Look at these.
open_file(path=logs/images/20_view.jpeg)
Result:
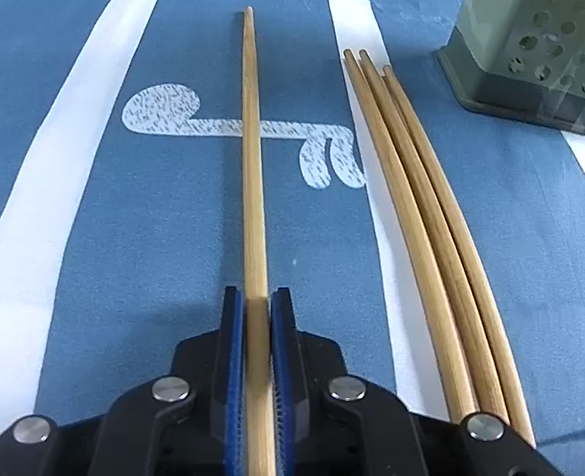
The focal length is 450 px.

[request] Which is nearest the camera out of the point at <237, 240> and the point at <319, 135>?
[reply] point at <237, 240>
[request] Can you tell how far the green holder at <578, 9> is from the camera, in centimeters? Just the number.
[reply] 15.8
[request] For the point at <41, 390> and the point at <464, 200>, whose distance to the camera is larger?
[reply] point at <464, 200>
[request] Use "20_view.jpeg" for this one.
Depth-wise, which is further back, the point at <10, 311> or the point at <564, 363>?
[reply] point at <564, 363>
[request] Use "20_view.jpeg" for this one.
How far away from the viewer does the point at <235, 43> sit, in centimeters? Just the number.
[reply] 21.0
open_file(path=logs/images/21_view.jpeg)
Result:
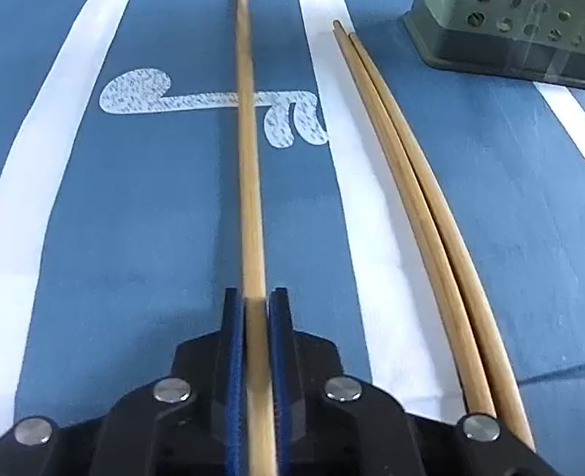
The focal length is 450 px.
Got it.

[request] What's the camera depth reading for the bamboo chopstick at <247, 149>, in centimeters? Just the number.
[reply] 16.2
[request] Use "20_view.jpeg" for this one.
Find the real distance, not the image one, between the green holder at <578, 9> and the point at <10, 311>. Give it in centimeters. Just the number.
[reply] 26.0
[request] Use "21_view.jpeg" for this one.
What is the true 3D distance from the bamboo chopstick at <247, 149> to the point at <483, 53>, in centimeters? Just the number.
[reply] 14.3
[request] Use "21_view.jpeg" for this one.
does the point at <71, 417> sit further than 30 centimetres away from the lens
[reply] No
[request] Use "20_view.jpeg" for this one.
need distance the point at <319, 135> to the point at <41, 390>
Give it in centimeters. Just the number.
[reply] 14.0
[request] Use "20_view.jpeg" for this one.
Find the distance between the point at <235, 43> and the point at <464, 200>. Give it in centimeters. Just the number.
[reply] 13.5
